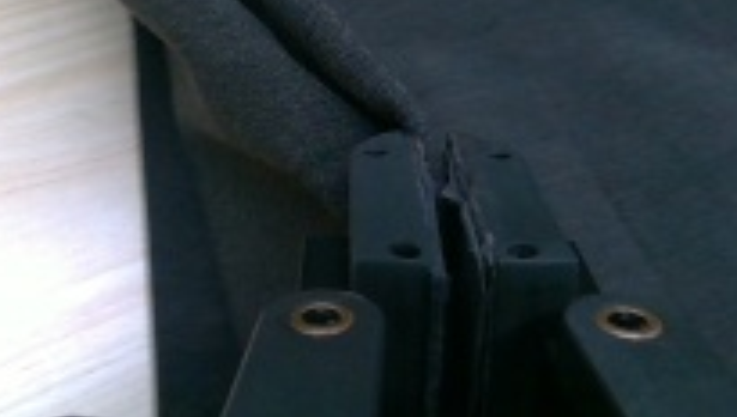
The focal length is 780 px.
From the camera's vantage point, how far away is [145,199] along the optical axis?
0.179 metres

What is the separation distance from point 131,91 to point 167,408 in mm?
84

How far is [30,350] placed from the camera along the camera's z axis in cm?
15.9

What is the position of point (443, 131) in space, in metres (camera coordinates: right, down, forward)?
(0.019, -0.019, 0.193)

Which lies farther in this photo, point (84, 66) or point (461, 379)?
point (84, 66)

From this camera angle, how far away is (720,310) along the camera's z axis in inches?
6.93

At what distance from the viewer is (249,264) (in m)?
0.167

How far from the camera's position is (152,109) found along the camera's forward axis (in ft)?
0.630

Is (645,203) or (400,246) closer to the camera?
(400,246)

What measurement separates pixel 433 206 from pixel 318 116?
2.50 inches

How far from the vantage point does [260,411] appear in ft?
0.204

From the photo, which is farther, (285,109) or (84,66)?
(84,66)

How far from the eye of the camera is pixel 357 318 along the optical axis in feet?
0.245

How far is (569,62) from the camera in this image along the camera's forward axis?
0.209m

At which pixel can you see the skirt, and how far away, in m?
(325, 73), 0.160 m

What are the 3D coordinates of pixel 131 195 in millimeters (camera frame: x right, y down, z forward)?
(-55, -3, 180)
